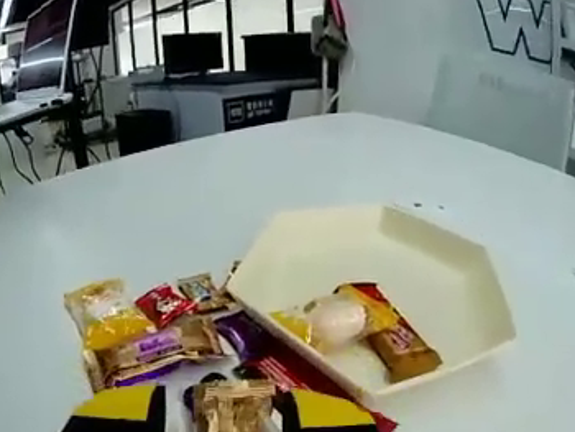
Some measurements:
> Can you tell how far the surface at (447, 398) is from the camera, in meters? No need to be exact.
around 0.18 m
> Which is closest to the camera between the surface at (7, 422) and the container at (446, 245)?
the surface at (7, 422)
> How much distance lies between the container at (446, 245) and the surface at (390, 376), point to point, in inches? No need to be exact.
around 6 in
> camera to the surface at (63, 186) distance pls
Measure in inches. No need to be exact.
around 18 in
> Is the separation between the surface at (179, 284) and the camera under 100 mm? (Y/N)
N
